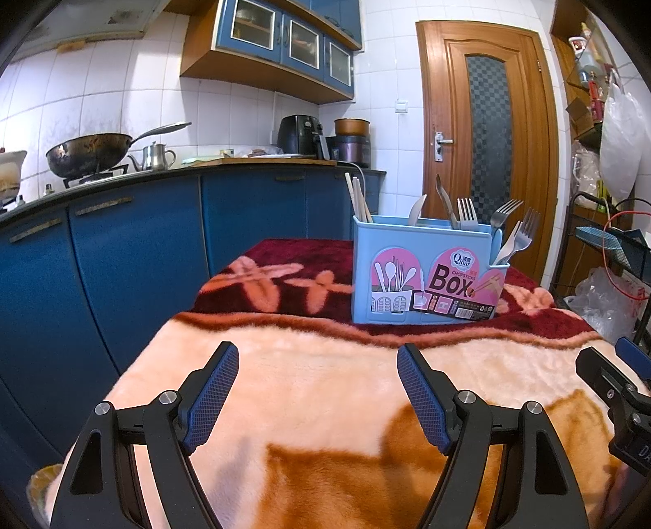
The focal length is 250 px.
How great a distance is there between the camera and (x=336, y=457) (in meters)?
0.119

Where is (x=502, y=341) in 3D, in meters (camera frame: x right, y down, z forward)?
(0.191, 0.080, 0.215)

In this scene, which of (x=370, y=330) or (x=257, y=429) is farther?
(x=370, y=330)

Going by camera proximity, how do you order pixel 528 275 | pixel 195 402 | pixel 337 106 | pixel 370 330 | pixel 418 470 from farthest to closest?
1. pixel 337 106
2. pixel 528 275
3. pixel 370 330
4. pixel 418 470
5. pixel 195 402

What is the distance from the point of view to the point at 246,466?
10.8 centimetres

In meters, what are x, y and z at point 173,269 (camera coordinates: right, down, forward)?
(-0.412, 0.010, 0.604)

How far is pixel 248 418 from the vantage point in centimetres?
14.3

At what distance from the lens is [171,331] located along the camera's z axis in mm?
227

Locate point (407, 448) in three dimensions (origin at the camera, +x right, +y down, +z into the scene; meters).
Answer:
(0.052, 0.113, 0.121)

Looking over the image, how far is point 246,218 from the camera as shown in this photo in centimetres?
78.4

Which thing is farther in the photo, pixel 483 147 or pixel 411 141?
pixel 411 141

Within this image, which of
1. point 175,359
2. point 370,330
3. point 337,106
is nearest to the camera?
point 175,359

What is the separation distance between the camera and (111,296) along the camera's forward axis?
453 mm

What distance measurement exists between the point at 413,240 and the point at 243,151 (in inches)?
50.48

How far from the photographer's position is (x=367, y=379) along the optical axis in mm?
181

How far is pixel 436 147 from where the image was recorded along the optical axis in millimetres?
1238

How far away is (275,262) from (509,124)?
148.3 centimetres

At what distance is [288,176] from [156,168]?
1.816 ft

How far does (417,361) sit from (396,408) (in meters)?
0.085

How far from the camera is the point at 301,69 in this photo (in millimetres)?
1027

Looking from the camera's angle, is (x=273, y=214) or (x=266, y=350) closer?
(x=266, y=350)

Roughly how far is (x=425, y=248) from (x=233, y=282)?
25.7 cm

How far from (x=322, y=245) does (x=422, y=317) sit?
30.8 centimetres
